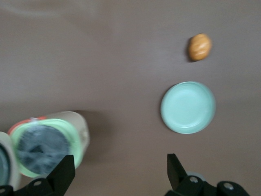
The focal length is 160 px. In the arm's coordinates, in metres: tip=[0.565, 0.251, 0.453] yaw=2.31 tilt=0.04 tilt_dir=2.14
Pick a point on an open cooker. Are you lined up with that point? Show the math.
Open cooker: at (45, 145)
Spot straight below the gripper: (125, 96)
Error right in the picture ≈ -0.195 m
Error up in the picture ≈ -0.086 m
Picture right, in the arm's axes = (cos(yaw), sin(yaw)) = (cos(2.31), sin(2.31)) = (-0.674, 0.739)
Picture up, in the arm's axes = (-sin(yaw), cos(yaw)) = (-0.739, -0.674)
Move = error right * picture right + error up * picture up = -0.195 * (-0.674, 0.739) + (-0.086) * (-0.739, -0.674) = (0.195, -0.086) m
New position = tip + move = (0.565, 0.251) + (0.195, -0.086) = (0.760, 0.165) m
Distance to move = sqrt(0.195^2 + (-0.086)^2) = 0.213 m
Lined up (within 0.02 m)? 0.213 >= 0.02, so no
